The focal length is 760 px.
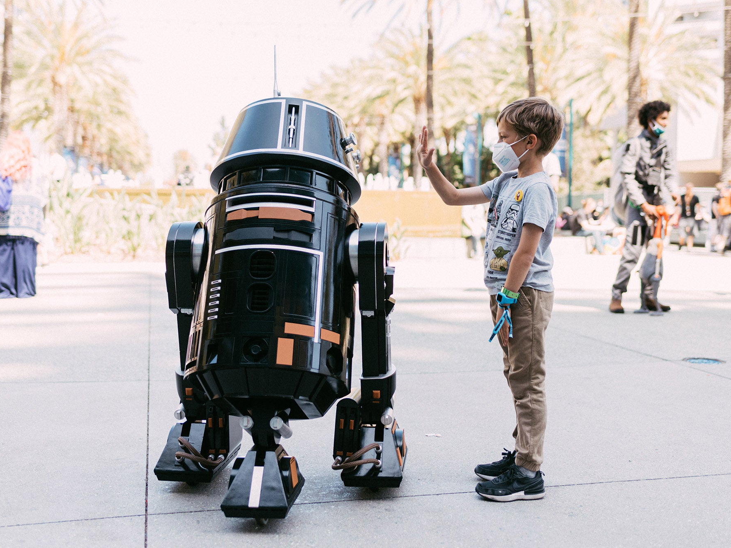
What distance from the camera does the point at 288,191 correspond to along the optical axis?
2.78m

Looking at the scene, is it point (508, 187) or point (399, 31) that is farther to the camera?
point (399, 31)

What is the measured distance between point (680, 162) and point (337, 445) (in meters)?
40.7

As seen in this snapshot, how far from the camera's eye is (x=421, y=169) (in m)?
28.8

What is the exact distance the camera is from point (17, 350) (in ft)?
18.6

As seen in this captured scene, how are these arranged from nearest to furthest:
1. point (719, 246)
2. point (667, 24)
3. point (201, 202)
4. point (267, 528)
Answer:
point (267, 528)
point (201, 202)
point (719, 246)
point (667, 24)

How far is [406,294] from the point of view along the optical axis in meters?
9.16

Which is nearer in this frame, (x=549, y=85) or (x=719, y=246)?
(x=719, y=246)

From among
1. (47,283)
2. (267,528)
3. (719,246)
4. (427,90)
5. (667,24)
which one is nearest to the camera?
(267,528)

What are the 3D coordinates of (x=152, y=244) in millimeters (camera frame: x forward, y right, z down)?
(13762, -3828, -533)

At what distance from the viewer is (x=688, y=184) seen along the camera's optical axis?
20.9 m

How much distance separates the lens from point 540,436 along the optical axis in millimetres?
2945

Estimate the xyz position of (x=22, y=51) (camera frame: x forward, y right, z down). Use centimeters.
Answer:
(3389, -1519, -985)

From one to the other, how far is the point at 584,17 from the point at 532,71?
7038 millimetres

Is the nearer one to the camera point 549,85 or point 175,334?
point 175,334

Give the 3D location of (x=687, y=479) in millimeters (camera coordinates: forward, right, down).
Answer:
(3103, 1310, 837)

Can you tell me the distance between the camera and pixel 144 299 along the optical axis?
8.58m

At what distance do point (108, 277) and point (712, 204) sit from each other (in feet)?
46.5

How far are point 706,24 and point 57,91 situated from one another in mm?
40823

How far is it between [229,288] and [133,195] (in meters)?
14.7

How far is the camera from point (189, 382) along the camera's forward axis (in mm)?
2860

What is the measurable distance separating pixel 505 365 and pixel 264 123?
136 cm

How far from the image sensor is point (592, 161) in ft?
170
